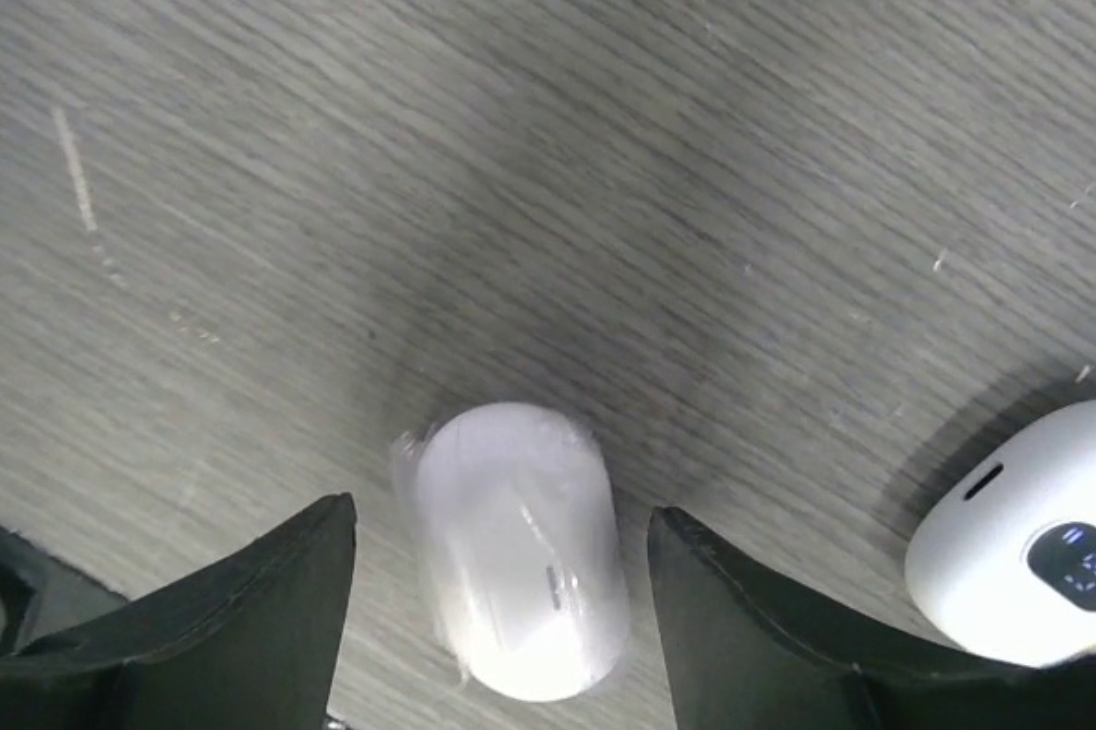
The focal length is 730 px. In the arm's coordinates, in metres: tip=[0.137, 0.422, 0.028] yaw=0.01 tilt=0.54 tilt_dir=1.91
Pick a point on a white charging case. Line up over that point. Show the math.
White charging case: pixel (1002, 559)
Where the gripper would land: (498, 524)
Offset right in the image ~ 0.091 m
Offset up in the image ~ 0.007 m (as if seen from straight overhead; perspective puts the point's pixel below the landing spot)
Image right, in the arm's axes = (cos(yaw), sin(yaw)) = (cos(0.01), sin(0.01)) = (1.000, 0.010)
Image up, in the arm's axes = (-sin(yaw), cos(yaw)) = (-0.010, 1.000)
Move = offset right * image right + offset up * image up = 0.091 * (1.000, 0.010) + 0.007 * (-0.010, 1.000) = (0.091, 0.008) m
Target = tip + move = (0.137, 0.422) + (0.091, 0.008) = (0.228, 0.430) m
Distance to move = sqrt(0.091**2 + 0.008**2) = 0.091 m
Lined up to begin with (within 0.02 m)? 0.091 >= 0.02, so no
